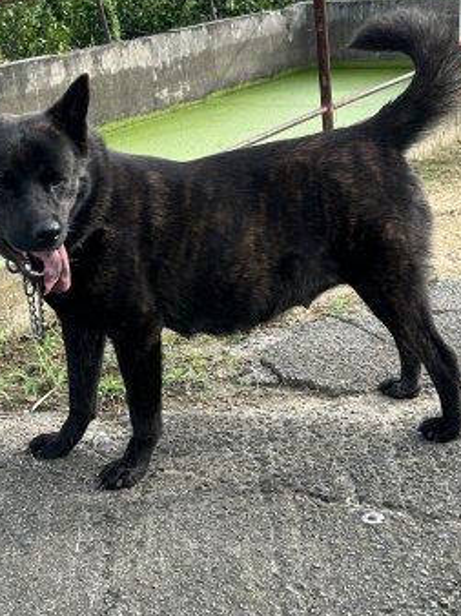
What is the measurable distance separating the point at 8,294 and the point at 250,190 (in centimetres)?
121

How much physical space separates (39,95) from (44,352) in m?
5.62

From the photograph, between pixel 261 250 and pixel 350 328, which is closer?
pixel 261 250

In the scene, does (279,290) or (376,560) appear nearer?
(376,560)

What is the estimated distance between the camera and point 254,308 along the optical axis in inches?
105

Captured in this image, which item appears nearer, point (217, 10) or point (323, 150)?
point (323, 150)

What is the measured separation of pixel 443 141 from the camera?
6.45 metres

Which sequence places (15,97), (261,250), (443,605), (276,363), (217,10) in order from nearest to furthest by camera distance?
(443,605)
(261,250)
(276,363)
(15,97)
(217,10)

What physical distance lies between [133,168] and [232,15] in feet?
30.8

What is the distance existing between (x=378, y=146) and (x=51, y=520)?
4.24ft

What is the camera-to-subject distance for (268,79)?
11.1 m

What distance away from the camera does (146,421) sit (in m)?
2.59

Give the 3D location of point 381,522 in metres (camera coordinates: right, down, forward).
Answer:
(0.35, 0.49, 2.33)

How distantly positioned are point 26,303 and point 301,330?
988 mm

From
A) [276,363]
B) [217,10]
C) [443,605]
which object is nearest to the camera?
[443,605]

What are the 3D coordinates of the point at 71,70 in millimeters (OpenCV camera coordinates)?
(-1442, -2164, 8908)

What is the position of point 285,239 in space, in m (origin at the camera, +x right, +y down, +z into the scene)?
(0.14, -0.18, 2.61)

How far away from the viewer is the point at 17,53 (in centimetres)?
978

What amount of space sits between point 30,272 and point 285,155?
31.1 inches

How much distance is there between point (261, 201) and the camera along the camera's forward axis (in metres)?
2.62

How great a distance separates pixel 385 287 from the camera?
8.67 feet

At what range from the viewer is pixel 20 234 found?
217cm

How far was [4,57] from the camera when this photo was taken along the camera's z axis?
9.62 m
